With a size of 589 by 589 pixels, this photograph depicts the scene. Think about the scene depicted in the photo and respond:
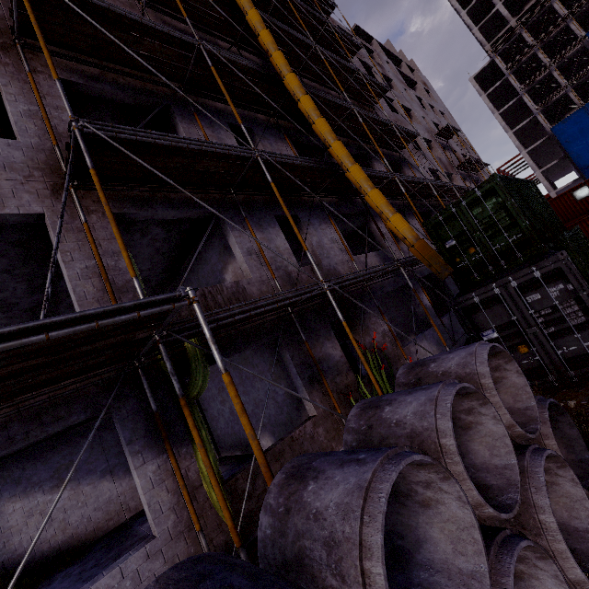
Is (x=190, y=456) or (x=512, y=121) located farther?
(x=512, y=121)

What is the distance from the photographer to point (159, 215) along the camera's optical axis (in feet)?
24.5

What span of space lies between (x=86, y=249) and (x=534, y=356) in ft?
32.3

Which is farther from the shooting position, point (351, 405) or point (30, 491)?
point (30, 491)

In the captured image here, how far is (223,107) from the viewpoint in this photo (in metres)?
10.8

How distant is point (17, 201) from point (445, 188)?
2093cm

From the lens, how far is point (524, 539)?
2363 millimetres

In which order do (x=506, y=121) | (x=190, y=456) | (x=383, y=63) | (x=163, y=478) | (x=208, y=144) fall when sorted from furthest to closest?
(x=506, y=121) → (x=383, y=63) → (x=208, y=144) → (x=190, y=456) → (x=163, y=478)

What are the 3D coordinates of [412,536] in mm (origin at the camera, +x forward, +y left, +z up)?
(2543, -1021, -2086)

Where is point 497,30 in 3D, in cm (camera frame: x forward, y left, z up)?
(5484, -3779, 4910)

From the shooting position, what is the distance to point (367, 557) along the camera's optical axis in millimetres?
1667

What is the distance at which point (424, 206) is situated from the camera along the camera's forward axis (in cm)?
1933

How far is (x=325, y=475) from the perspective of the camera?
7.45 ft

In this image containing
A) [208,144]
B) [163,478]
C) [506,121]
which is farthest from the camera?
[506,121]

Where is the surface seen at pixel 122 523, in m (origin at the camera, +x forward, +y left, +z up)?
(10.34, 6.02, -8.03)

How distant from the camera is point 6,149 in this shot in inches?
232

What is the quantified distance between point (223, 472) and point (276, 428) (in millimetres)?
2908

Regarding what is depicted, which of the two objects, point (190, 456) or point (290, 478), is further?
point (190, 456)

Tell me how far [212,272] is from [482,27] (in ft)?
238

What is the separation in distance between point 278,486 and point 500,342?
21.8 feet

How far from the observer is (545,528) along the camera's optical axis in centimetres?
263

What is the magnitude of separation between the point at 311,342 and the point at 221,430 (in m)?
7.03

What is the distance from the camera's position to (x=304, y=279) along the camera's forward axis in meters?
9.41
